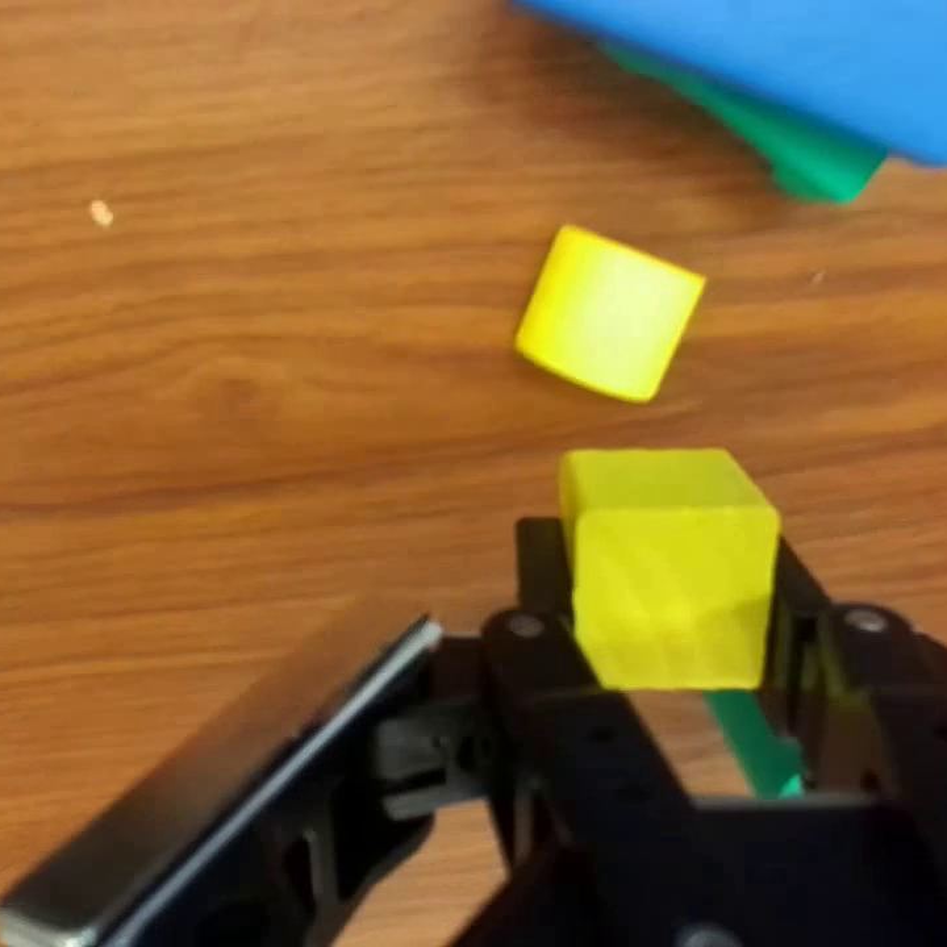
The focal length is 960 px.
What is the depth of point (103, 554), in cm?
23.9
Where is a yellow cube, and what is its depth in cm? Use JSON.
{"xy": [670, 517], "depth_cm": 14.3}
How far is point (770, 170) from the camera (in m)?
0.21
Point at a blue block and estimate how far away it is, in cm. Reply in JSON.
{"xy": [887, 67], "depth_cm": 16.2}
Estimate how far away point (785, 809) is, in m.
0.10
